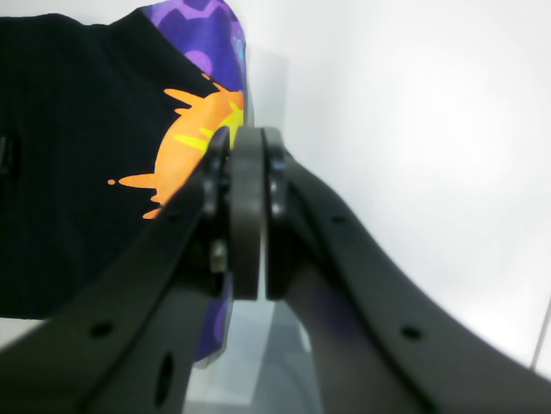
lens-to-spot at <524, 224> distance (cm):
17.6
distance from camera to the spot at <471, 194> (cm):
18.3
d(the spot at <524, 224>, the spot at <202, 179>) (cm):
15.0
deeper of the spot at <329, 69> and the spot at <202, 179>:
spot at <329, 69>
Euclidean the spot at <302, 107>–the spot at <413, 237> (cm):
8.7
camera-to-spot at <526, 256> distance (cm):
17.6
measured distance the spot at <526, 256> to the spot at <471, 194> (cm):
3.4
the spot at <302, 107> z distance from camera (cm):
21.1
